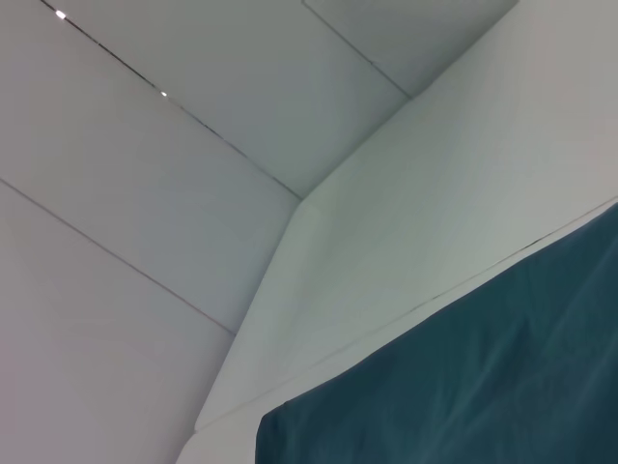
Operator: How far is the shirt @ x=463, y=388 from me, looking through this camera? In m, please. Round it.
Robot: About 0.44 metres.
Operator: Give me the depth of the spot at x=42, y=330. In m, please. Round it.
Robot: Somewhere near 0.94 metres.
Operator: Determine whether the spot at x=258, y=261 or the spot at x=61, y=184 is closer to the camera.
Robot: The nearer one is the spot at x=61, y=184.
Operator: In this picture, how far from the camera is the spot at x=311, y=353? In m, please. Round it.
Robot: 0.74 metres or so.
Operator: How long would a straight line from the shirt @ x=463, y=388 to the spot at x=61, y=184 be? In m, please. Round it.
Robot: It comes to 0.87 metres.
